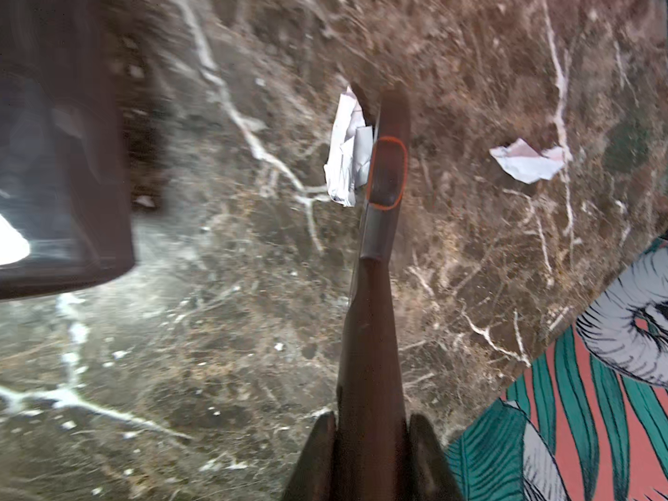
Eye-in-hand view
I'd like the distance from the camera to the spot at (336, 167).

24 centimeters

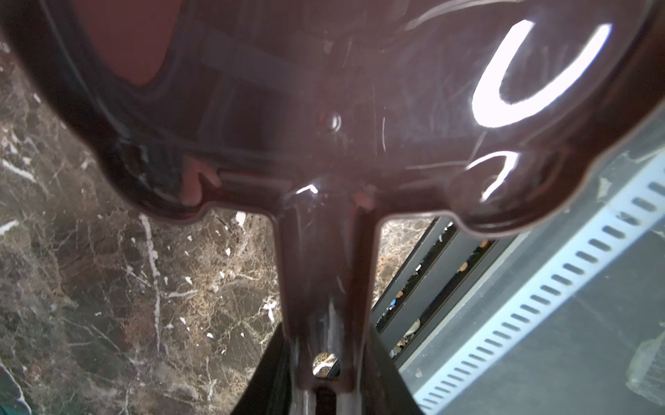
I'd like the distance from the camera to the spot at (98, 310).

25 centimeters

